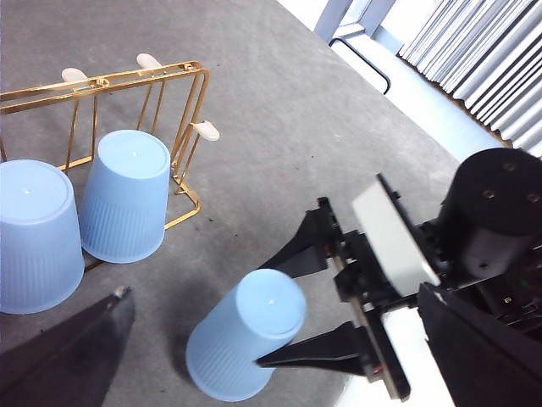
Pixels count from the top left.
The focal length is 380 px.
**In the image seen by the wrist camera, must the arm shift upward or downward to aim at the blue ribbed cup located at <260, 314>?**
down

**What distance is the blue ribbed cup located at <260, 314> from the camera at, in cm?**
27.9cm

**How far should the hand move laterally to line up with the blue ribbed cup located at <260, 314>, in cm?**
left by 1.3cm

